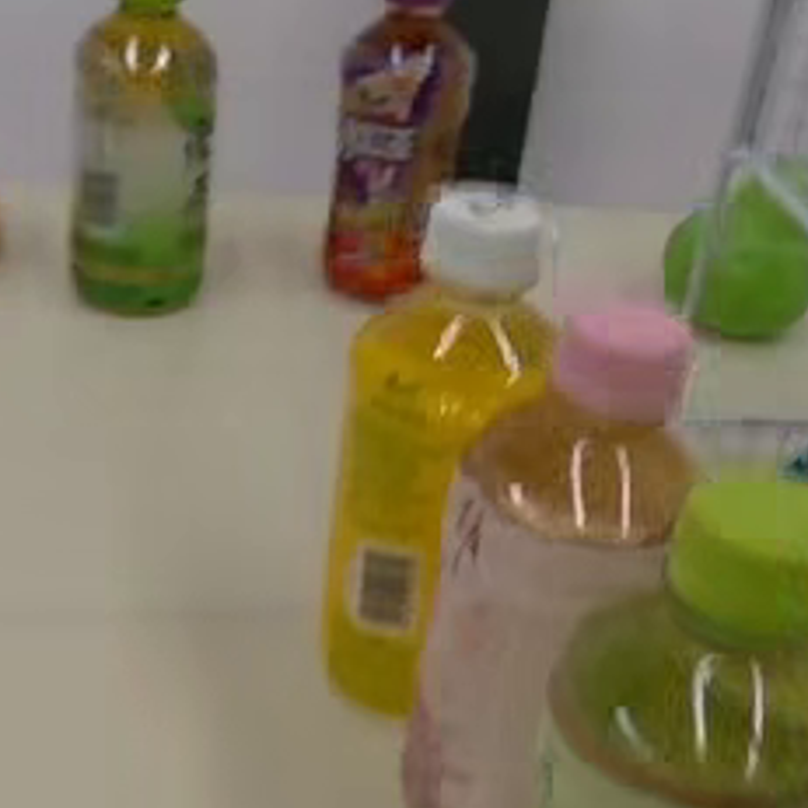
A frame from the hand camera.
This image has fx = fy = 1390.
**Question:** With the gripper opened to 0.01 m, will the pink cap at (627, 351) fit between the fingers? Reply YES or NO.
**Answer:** NO

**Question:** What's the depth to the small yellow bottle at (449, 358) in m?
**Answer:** 0.354

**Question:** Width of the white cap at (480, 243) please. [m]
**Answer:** 0.029

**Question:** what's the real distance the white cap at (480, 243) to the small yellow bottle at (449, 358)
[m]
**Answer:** 0.030

